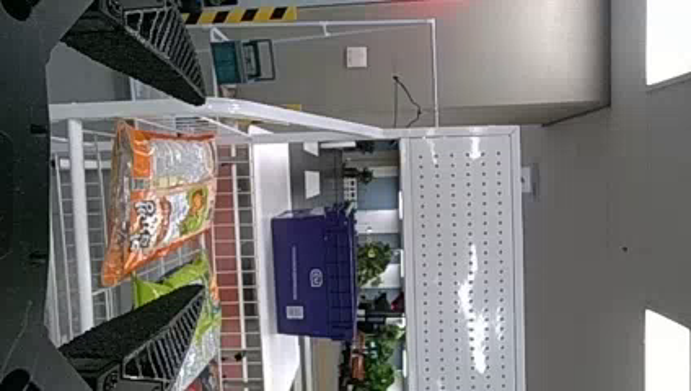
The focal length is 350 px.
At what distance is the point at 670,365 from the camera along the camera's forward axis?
1731 mm

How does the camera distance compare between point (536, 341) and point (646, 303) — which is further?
point (536, 341)

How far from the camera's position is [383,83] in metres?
2.205

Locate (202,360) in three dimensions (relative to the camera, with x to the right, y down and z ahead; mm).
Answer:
(-192, 225, 472)

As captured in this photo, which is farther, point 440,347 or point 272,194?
point 272,194

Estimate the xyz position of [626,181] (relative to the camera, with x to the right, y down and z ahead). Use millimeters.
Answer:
(1609, -71, 2000)

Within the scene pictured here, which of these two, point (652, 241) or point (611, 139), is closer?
point (652, 241)

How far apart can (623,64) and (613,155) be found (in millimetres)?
523

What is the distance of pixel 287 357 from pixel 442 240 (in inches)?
52.24

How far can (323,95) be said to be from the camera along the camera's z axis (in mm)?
2243

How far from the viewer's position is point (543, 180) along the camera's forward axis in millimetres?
2940

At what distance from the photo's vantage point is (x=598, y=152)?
2.234m

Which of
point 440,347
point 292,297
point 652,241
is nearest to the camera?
point 440,347

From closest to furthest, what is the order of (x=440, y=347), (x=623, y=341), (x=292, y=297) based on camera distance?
1. (x=440, y=347)
2. (x=292, y=297)
3. (x=623, y=341)

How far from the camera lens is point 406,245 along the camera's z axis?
580 mm

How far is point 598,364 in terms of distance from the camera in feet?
7.519

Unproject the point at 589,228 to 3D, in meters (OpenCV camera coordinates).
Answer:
(1.642, 0.235, 2.359)

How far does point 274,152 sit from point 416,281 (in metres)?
1.089

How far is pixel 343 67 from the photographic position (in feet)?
7.264

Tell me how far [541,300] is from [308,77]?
2673mm

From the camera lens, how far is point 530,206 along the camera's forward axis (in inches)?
126.06

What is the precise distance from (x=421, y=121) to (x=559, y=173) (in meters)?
1.285

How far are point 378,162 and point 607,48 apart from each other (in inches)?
457.35
